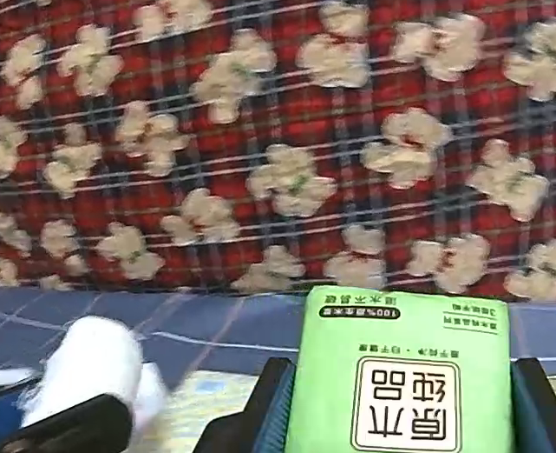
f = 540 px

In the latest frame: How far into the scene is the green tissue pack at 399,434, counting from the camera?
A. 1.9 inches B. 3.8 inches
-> B.
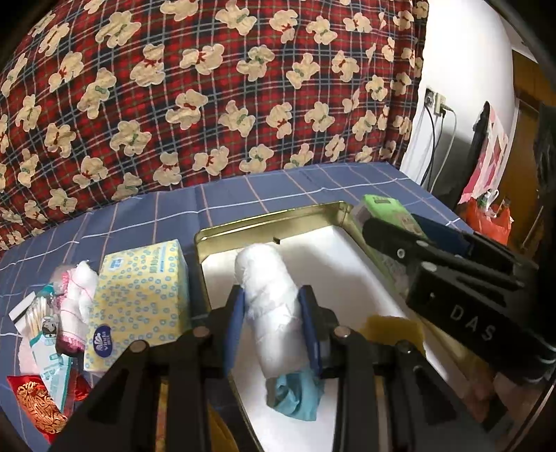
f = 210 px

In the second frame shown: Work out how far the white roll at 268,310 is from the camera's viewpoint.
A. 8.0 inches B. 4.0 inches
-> B.
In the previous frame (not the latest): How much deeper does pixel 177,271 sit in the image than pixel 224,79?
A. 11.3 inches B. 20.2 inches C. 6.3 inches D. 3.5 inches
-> D.
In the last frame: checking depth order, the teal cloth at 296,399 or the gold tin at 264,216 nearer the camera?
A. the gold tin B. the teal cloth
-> B.
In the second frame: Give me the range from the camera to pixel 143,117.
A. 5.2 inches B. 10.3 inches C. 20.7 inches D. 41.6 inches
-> B.
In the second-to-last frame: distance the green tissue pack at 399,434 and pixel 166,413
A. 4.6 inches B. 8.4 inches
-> B.
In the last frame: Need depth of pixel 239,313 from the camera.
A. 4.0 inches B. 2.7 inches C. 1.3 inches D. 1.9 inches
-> A.
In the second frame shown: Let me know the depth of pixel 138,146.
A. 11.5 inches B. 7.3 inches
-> A.
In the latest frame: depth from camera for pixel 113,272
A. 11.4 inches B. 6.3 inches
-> B.
